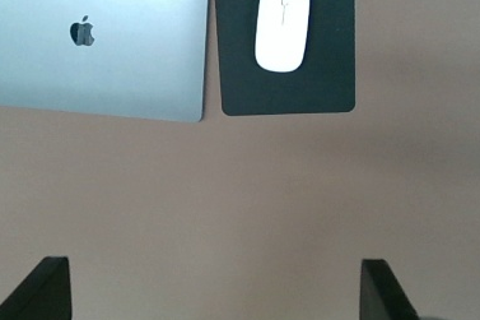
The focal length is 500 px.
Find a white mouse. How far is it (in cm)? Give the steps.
Pixel: (283, 21)
Opposite edges: (257, 20), (307, 26)
Span in the image = √((307 − 257)² + (26 − 20)²) = 50 px
Actual span ≈ 5.9 cm
Distance from the camera = focal length × actual span ÷ span in the image = 500 × 5.9 ÷ 50 = 59.0 cm
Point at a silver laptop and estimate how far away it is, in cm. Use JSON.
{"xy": [79, 24], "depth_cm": 59.5}
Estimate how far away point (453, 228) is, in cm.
63.7
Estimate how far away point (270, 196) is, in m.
0.64
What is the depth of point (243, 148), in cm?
62.8
